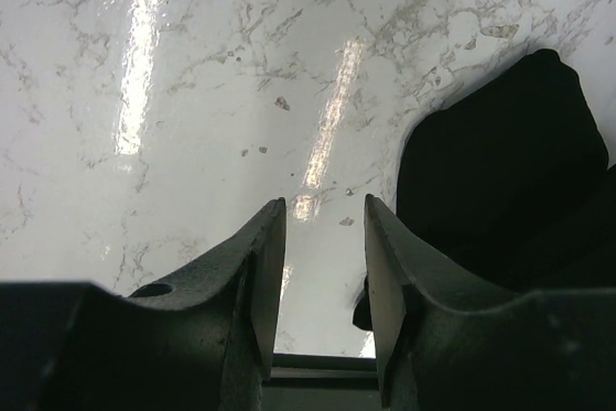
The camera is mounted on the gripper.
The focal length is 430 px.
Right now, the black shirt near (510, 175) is 19.6 cm from the gripper tips.
